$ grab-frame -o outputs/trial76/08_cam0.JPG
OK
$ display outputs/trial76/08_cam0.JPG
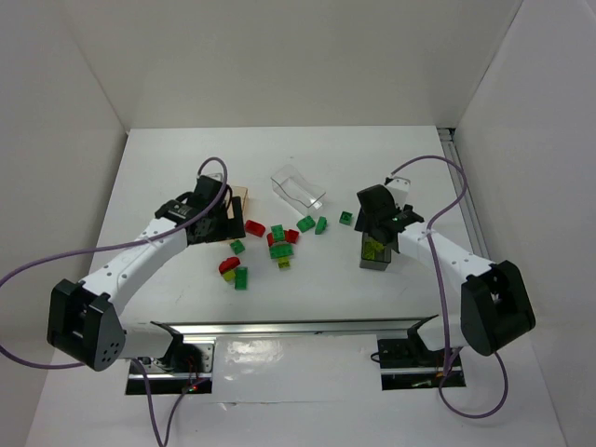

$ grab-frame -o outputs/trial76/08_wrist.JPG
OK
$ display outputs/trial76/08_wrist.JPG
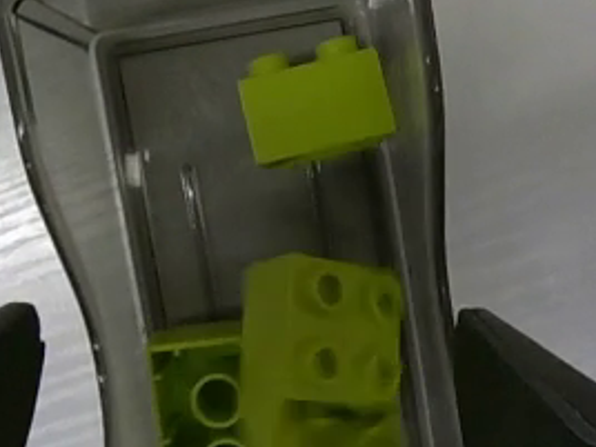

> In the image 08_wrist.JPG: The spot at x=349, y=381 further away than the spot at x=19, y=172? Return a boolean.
False
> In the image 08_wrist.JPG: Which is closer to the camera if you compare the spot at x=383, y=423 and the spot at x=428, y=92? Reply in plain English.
It's the spot at x=428, y=92.
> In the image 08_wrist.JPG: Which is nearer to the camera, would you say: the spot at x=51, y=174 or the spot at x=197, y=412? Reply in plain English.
The spot at x=51, y=174 is closest.
